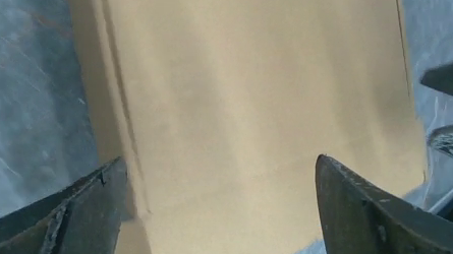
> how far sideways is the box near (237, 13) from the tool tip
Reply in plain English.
The side-to-side move that centers the gripper on the box near (237, 13) is 1.1 centimetres to the right.
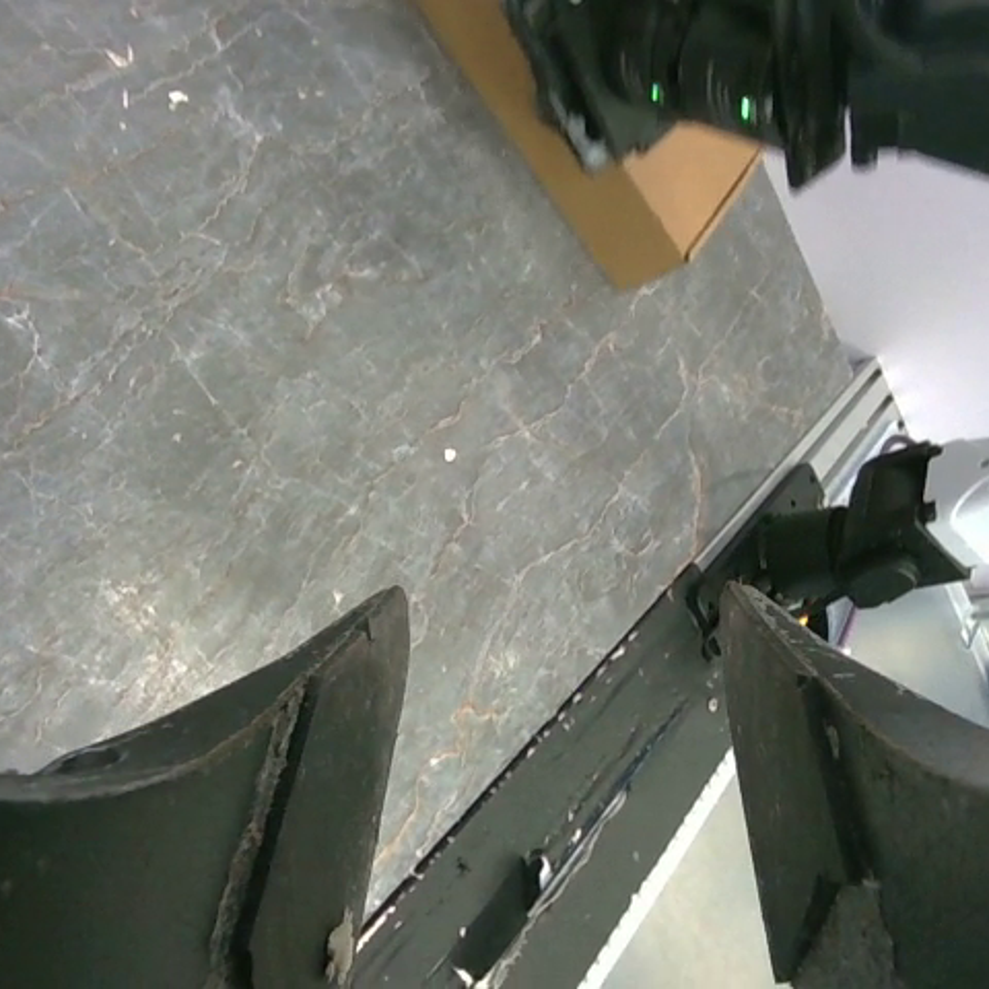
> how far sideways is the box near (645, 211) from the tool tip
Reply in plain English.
The side-to-side move that centers the gripper on the box near (645, 211) is 4.8 centimetres to the right.
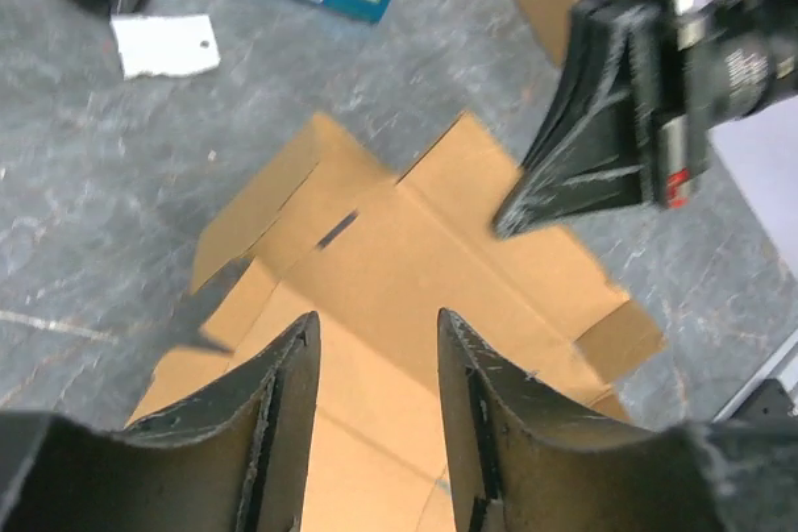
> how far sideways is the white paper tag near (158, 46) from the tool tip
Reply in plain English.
The side-to-side move that centers the gripper on the white paper tag near (158, 46) is 15.9 centimetres to the left.
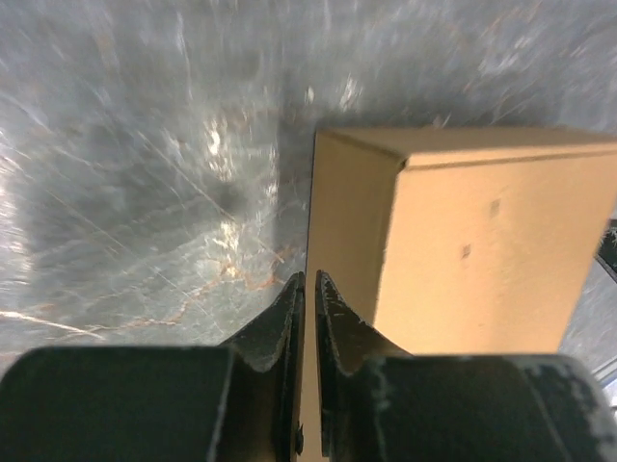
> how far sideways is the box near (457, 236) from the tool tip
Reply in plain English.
The side-to-side move that centers the gripper on the box near (457, 236) is 6.5 centimetres to the right.
